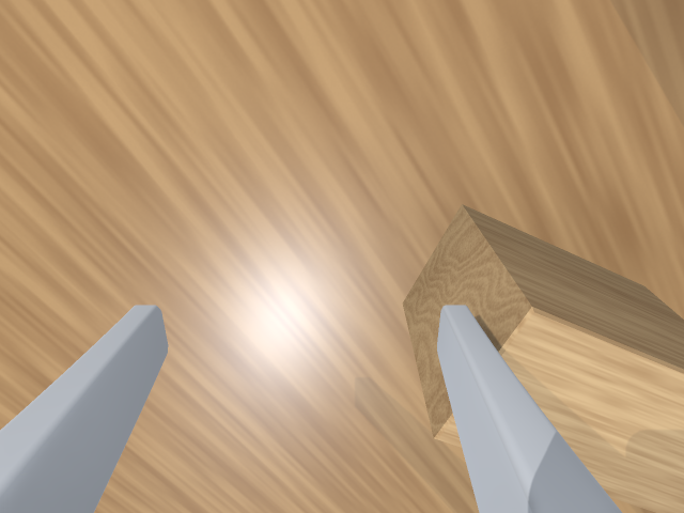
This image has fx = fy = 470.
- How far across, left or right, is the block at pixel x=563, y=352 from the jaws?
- 6.3 centimetres to the right.
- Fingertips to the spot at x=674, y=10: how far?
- 14.5 centimetres.
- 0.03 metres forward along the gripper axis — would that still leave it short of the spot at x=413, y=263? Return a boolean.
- True
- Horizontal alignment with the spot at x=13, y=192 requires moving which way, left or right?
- Left.
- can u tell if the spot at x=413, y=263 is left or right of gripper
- Right.
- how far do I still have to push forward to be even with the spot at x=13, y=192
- 5.5 centimetres.
